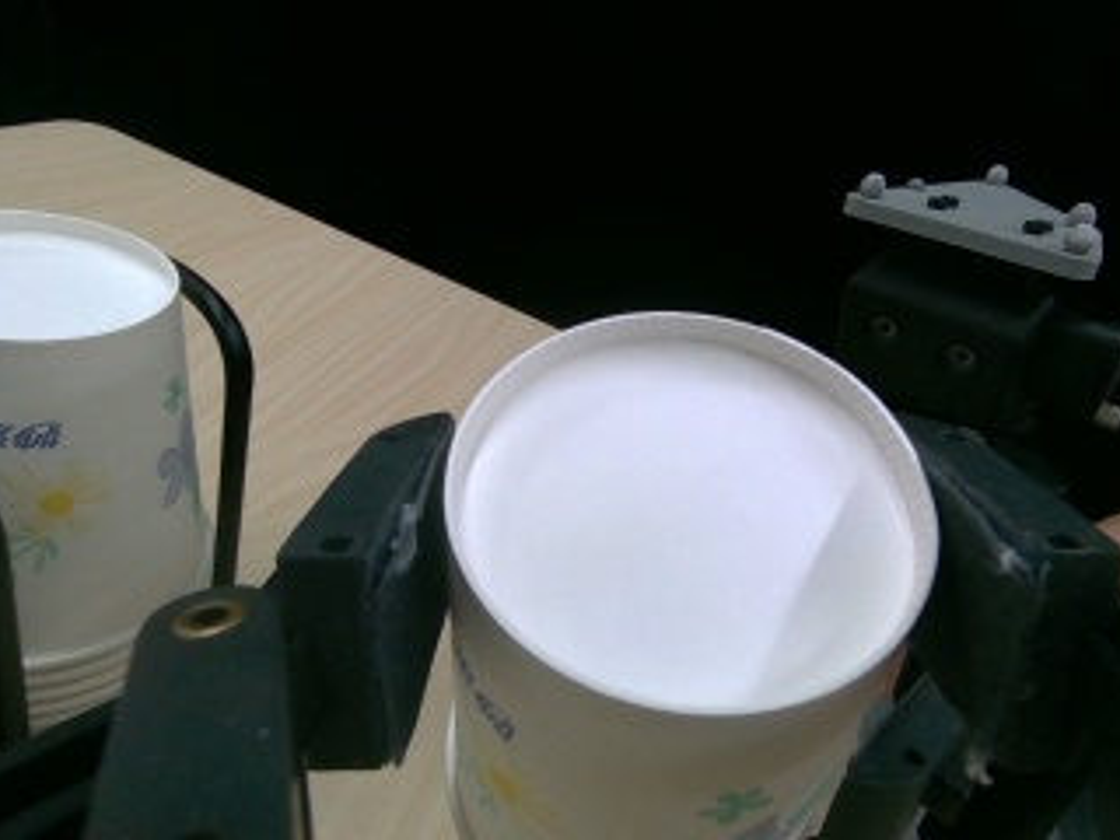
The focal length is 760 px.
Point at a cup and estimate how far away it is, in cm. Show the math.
Pixel: (691, 526)
Opposite edges: (453, 575), (932, 575)
Size in the image = 932 − 453 = 479 px
True size ≈ 4.5 cm
Distance from the camera = focal length × true size ÷ size in the image = 760 × 4.5 ÷ 479 = 7.1 cm
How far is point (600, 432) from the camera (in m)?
0.083
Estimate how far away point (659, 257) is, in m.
0.843
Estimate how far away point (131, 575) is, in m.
0.174
